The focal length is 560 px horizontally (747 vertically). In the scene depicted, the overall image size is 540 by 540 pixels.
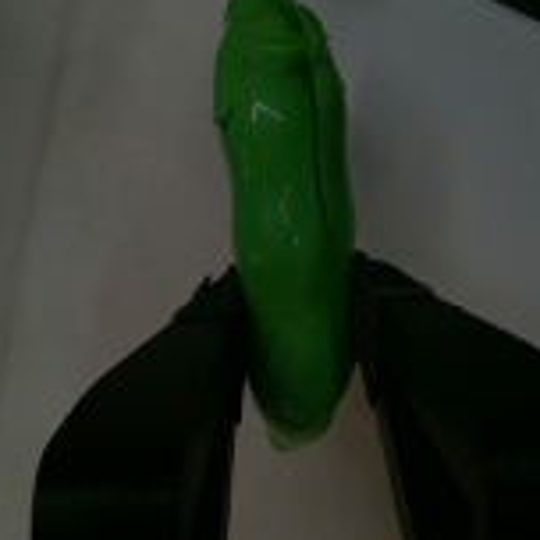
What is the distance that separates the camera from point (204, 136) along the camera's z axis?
181 mm

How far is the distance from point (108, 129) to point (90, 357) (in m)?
0.061

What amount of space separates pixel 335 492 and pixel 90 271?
3.96 inches

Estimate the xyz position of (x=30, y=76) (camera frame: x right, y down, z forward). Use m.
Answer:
(-0.087, -0.053, 0.200)

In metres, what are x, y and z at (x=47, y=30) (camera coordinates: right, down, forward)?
(-0.080, -0.065, 0.196)

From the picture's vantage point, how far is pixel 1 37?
0.202 m

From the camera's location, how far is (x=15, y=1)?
199 millimetres

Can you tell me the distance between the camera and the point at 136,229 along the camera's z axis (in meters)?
0.191

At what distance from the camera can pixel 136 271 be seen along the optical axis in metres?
0.193

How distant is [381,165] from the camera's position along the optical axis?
16.3 centimetres

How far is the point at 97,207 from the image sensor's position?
7.69 inches

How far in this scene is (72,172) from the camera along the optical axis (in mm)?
197

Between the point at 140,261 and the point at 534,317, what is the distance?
0.407 feet

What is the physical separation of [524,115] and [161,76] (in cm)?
11.3

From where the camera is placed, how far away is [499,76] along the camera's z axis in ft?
0.499

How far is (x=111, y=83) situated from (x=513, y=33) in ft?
0.421

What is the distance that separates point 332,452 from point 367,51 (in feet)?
0.300

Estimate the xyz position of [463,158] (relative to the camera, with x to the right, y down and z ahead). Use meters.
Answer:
(0.055, -0.024, 0.157)
